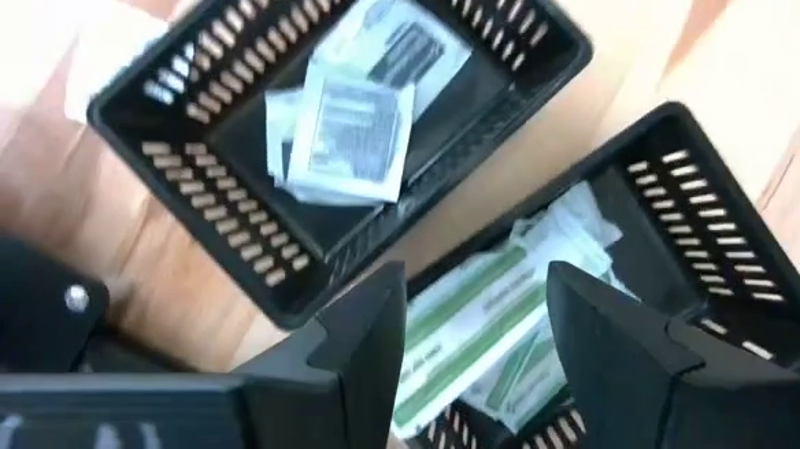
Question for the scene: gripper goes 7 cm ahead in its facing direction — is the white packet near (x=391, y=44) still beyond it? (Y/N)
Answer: Y
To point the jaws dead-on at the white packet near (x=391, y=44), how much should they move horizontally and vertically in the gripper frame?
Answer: The gripper should go 3.4 cm left and 5.6 cm up.
